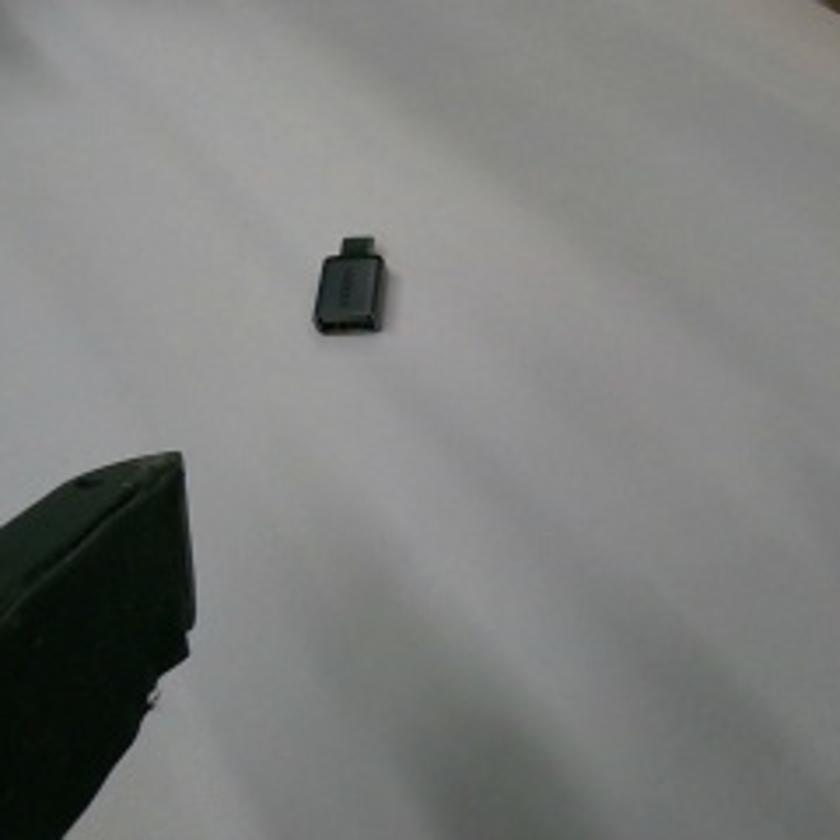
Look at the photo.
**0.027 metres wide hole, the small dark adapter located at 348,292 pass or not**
yes

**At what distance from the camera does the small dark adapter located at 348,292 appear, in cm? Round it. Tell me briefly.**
The depth of the small dark adapter located at 348,292 is 17 centimetres.

